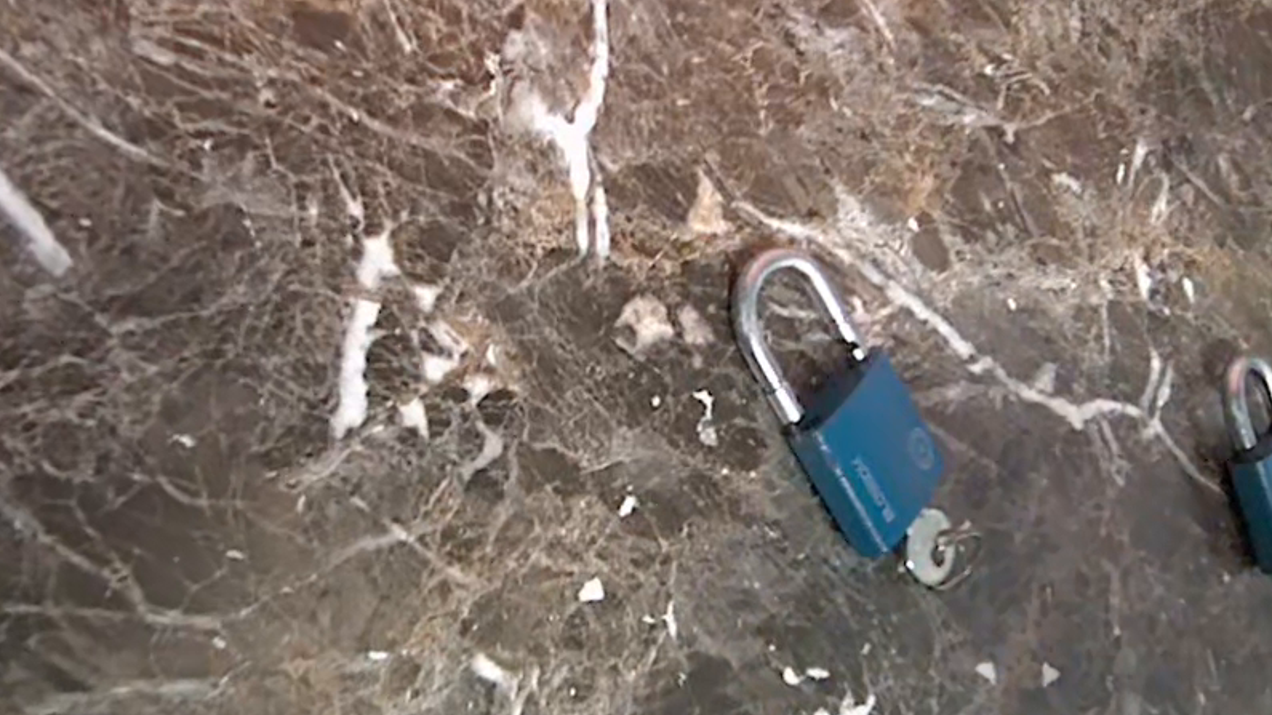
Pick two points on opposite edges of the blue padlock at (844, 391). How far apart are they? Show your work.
Real size ≈ 3.1 cm
Edges: (786, 426), (891, 363)
Apparent size = √((891 - 786)² + (426 - 363)²) = 122 px
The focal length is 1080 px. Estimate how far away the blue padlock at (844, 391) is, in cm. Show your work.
Distance from the camera = focal length × real size / apparent size = 1080 × 3.1 / 122 = 27.4 cm
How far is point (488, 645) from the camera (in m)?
0.212
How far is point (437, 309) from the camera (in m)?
0.218
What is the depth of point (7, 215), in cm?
17.7
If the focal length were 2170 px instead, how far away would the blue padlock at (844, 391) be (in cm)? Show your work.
Distance from the camera = focal length × real size / apparent size = 2170 × 3.1 / 122 = 55.1 cm
